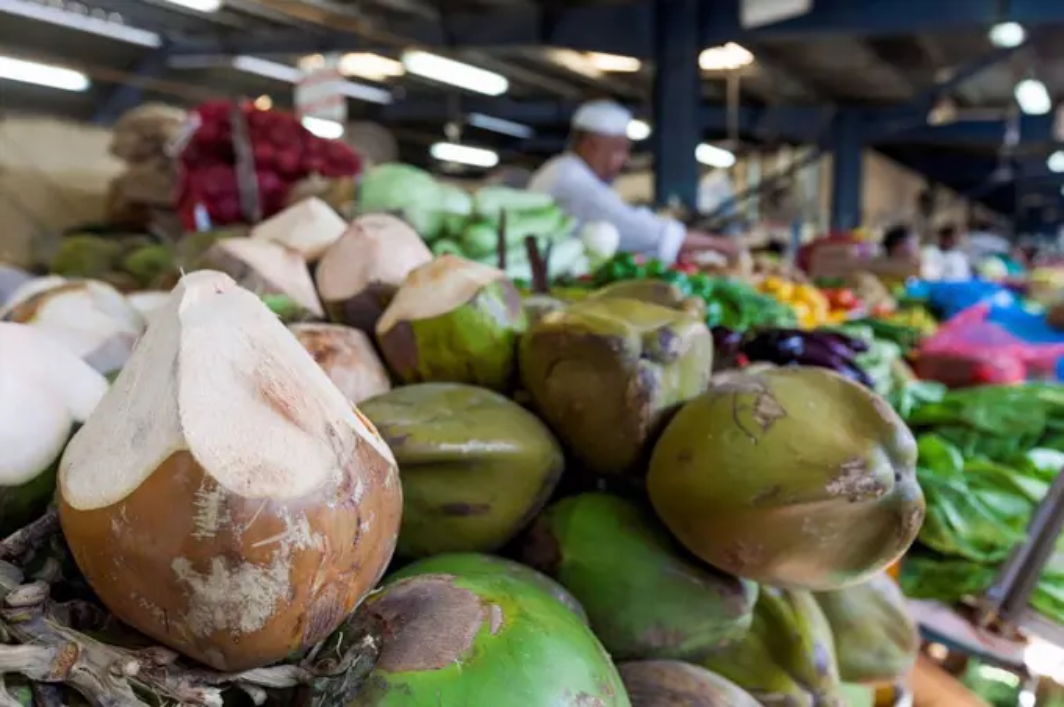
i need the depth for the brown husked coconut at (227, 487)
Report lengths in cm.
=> 69.9
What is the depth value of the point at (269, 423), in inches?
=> 28.1
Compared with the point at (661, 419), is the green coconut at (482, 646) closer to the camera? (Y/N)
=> Y.
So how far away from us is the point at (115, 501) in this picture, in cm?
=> 70.9
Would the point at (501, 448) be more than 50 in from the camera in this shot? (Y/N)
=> N.
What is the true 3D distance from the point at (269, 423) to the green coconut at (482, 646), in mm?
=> 171
